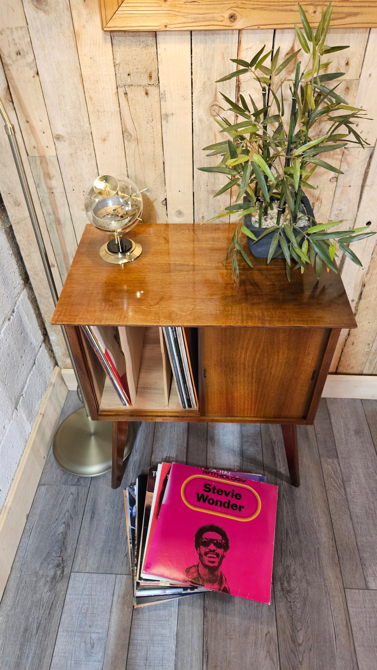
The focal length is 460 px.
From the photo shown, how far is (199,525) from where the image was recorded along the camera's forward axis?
1.47 meters

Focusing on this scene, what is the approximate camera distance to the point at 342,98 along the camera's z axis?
1115 millimetres

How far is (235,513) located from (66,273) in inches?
38.9

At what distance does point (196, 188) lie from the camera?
1343 millimetres

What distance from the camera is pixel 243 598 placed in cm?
137

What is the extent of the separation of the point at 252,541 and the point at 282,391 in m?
0.53

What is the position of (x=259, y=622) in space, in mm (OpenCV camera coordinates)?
(207, 837, 1345)

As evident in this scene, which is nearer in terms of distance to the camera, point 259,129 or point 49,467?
point 259,129

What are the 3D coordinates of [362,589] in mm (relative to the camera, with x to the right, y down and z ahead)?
(530, 773, 1403)

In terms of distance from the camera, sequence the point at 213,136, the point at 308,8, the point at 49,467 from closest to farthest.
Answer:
1. the point at 308,8
2. the point at 213,136
3. the point at 49,467

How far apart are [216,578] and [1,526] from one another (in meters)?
0.67

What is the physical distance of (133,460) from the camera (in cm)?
171

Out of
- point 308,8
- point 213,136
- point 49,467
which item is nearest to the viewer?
point 308,8

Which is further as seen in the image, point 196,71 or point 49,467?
point 49,467

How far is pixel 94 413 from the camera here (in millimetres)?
1371

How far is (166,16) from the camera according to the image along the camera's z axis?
42.1 inches

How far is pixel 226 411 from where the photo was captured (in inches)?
53.0

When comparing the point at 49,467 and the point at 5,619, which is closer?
the point at 5,619

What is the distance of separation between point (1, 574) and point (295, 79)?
60.6 inches

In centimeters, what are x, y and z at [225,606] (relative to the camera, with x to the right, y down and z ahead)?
(11, 81, 138)

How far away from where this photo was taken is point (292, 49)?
112 centimetres

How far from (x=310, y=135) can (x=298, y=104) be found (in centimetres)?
22

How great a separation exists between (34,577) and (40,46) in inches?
58.9
